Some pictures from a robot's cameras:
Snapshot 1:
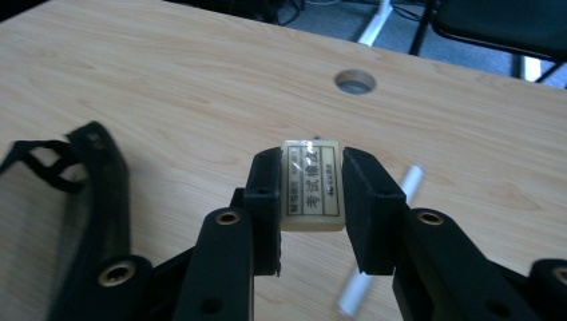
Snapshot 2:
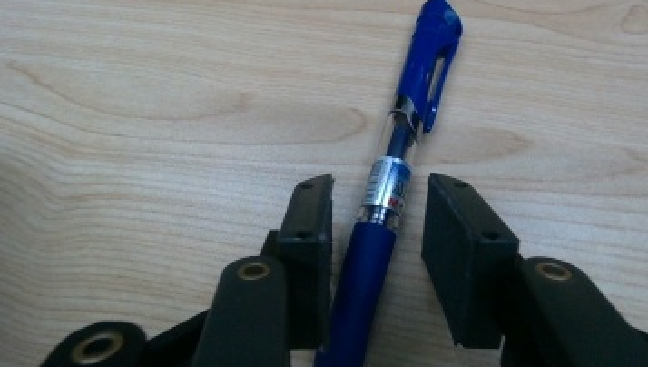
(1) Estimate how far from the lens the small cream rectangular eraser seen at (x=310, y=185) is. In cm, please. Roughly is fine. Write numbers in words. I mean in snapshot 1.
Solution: Ten centimetres.
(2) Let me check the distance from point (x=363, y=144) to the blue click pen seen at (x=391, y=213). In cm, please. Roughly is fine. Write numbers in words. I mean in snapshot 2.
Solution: Three centimetres.
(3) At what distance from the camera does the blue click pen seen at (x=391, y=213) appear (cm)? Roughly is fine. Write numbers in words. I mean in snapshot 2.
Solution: Eleven centimetres.
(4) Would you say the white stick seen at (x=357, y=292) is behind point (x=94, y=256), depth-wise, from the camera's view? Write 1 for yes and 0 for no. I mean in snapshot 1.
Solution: 1
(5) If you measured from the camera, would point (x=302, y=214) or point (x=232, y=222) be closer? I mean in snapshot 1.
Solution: Point (x=232, y=222).
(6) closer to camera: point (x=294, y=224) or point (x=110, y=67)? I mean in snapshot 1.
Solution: Point (x=294, y=224).
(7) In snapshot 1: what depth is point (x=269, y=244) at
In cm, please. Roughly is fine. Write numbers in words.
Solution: Eight centimetres.
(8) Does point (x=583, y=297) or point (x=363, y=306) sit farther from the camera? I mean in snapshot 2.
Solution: Point (x=363, y=306).
